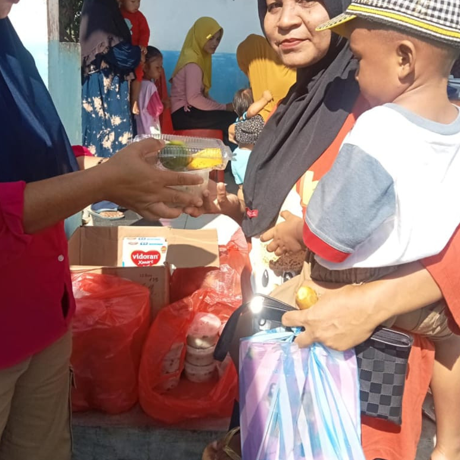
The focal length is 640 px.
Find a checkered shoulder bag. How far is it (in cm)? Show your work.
Pixel: (383, 373)
Edges: (381, 418), (386, 328)
Size in the image = √((386 − 381)² + (418 − 328)²) = 90 px
Real size ≈ 12.1 cm
Distance from the camera = focal length × real size / size in the image = 640 × 12.1 / 90 = 86.0 cm
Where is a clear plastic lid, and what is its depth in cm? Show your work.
Pixel: (190, 153)
Edges: (133, 140), (231, 158)
Size in the image = √((231 − 133)² + (158 − 140)²) = 100 px
Real size ≈ 18.4 cm
Distance from the camera = focal length × real size / size in the image = 640 × 18.4 / 100 = 117.8 cm
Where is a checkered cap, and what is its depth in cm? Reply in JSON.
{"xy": [416, 0], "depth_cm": 81.5}
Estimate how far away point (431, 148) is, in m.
0.81
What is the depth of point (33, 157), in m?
0.94
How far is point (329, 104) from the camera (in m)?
0.97
